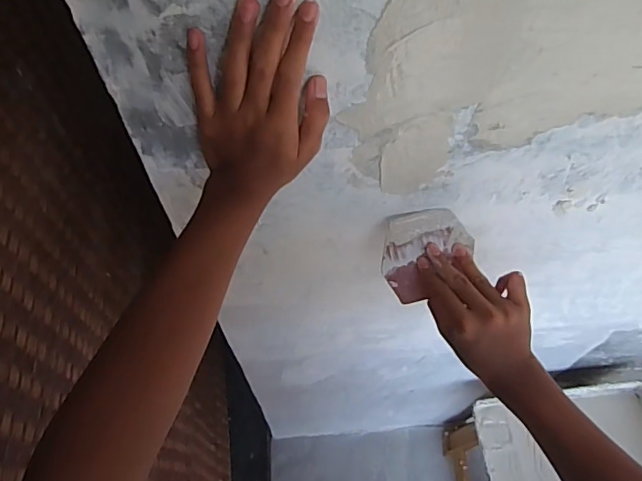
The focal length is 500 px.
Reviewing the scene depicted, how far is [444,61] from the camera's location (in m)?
0.363

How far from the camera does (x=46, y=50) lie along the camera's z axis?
0.515m

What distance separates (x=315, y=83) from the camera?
0.368 m

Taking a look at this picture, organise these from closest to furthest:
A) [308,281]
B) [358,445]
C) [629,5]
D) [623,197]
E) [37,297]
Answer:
[629,5] → [37,297] → [623,197] → [308,281] → [358,445]

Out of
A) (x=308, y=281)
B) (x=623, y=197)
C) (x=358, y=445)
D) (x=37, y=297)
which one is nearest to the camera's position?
(x=37, y=297)

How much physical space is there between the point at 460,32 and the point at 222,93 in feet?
0.566

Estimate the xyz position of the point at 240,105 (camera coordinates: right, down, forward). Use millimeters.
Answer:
(-59, -99, 361)

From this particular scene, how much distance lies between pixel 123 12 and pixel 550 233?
0.493 m

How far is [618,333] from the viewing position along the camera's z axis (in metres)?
0.876

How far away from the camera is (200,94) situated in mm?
363

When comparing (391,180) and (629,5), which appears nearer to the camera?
(629,5)

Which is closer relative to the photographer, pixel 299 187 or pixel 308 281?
pixel 299 187

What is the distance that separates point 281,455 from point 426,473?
0.405 meters

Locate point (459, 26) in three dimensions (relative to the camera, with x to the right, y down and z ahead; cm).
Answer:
(9.4, -14.6, 33.8)

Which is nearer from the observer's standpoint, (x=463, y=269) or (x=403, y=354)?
(x=463, y=269)

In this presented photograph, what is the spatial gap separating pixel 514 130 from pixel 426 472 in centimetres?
121.0

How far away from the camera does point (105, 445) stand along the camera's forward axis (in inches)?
13.01

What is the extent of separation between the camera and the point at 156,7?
1.046 feet

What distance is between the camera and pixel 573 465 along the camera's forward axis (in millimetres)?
444

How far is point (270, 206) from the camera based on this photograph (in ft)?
1.662

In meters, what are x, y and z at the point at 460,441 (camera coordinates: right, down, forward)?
(0.370, 0.535, 1.319)

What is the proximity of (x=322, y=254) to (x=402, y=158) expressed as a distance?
182 mm

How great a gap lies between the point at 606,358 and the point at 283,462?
0.872m
